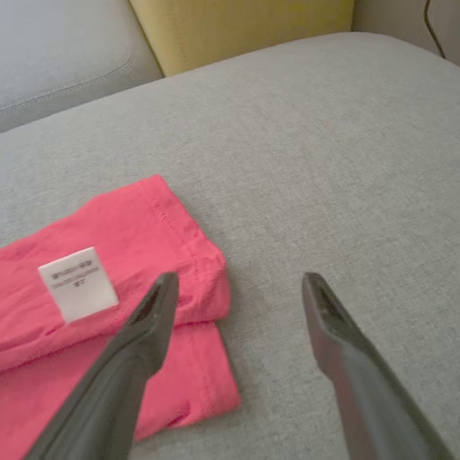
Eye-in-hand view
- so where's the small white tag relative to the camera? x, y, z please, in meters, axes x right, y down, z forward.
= [-0.078, 0.009, 0.151]
